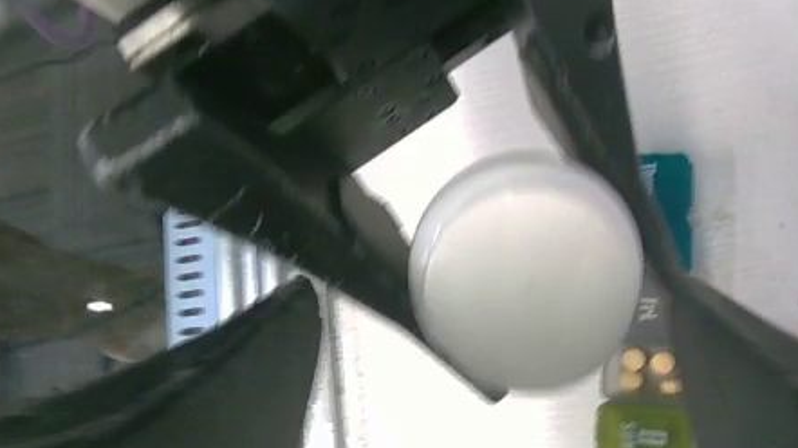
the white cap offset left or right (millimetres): 6 to the right
